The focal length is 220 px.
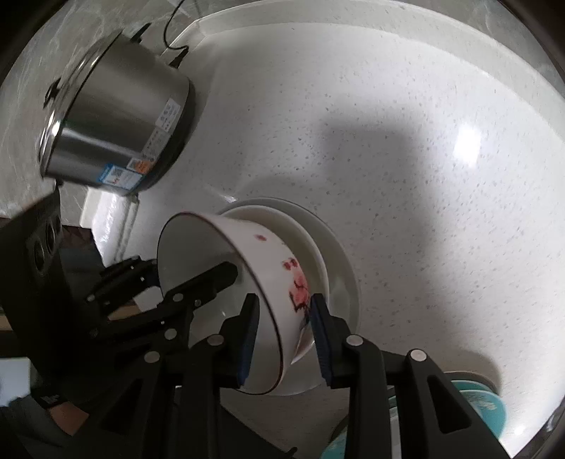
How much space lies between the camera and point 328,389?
19.0 centimetres

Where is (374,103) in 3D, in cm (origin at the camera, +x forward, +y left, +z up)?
(18.6, -10.1, 15.3)

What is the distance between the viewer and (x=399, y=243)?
0.17 m

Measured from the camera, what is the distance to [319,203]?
0.681 ft

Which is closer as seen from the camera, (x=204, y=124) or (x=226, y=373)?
(x=226, y=373)

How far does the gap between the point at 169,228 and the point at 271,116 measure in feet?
0.62

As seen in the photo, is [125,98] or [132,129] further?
[132,129]

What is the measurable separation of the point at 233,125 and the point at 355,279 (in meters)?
0.24

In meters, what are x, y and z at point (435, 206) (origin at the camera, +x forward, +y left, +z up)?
(0.161, -0.140, 0.034)

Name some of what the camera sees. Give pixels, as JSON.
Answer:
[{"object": "white plate", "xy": [344, 282]}, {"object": "white bowl", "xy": [314, 254]}]

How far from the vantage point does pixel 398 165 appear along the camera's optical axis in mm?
176

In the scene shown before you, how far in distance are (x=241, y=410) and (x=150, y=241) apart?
11.84 inches

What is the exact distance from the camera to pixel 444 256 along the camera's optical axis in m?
0.16

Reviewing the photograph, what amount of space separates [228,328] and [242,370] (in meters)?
0.02

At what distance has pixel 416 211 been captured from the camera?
0.17 meters

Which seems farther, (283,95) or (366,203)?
(283,95)

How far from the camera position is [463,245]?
0.15 m

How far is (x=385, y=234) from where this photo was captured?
18.0cm
